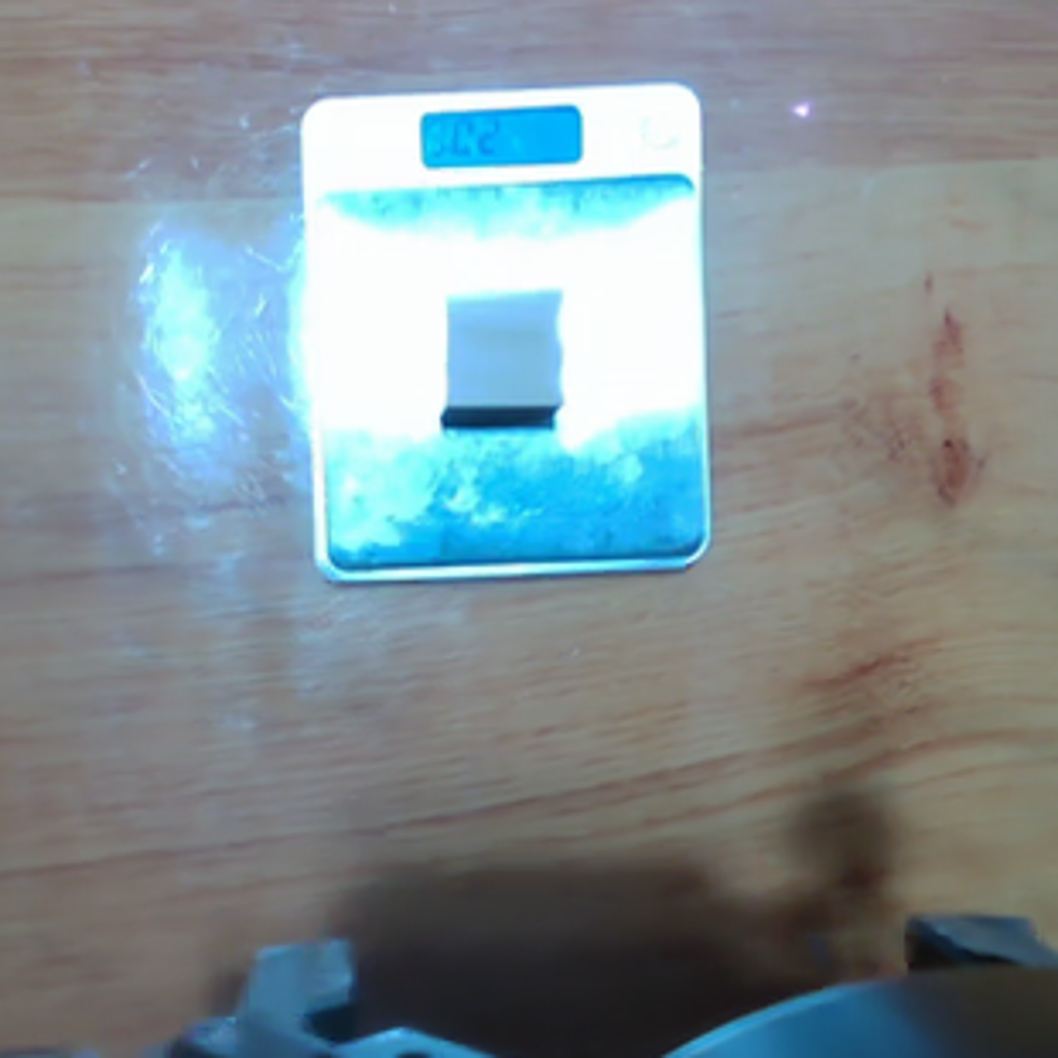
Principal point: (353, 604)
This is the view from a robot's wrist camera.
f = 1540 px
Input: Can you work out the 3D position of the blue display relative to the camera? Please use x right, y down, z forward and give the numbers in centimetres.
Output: (4.7, -12.5, 41.1)
